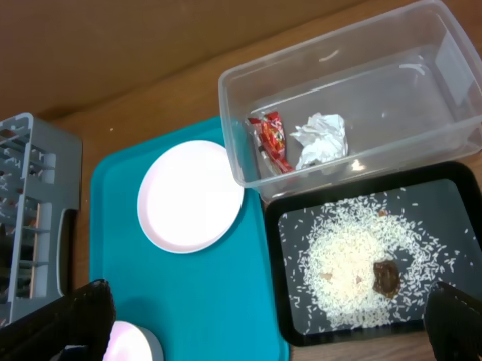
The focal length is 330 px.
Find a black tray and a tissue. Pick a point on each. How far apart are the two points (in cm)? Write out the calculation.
Black tray: pixel (439, 185), depth ≈ 43.2 cm
Tissue: pixel (321, 136), depth ≈ 45.4 cm
Difference across the image ≈ 16.8 cm
Depth difference = 45.4 − 43.2 = 2.2 cm
Straight-line distance = √(difference across the image² + depth difference²) = √(16.8² + 2.2²) = 16.9 cm
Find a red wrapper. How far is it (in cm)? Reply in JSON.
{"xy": [269, 130], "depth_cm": 51.3}
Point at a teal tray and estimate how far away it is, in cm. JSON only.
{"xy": [195, 296], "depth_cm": 47.8}
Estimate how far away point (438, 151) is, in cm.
42.2
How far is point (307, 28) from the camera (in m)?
0.59
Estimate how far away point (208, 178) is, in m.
0.54
